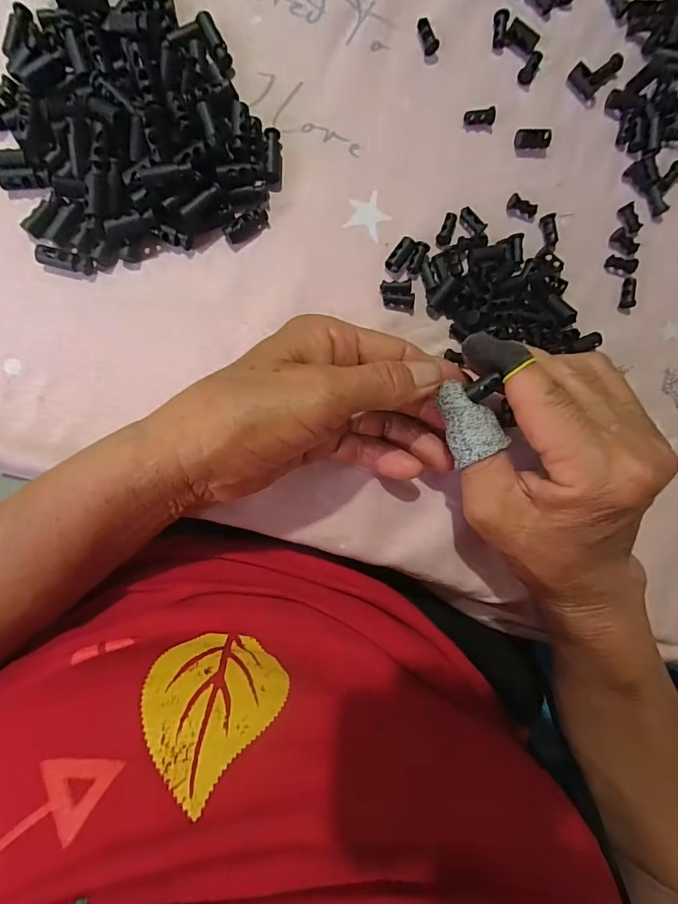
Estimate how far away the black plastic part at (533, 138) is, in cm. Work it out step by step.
Opposite edges: (514, 139), (551, 139)
Real span ≈ 2.1 cm
Span in pixels = 551 - 514 = 37 px
Focal length ≈ 430 px
Distance from the camera = focal length × real span / span in pixels = 430 × 2.1 / 37 = 24.4 cm
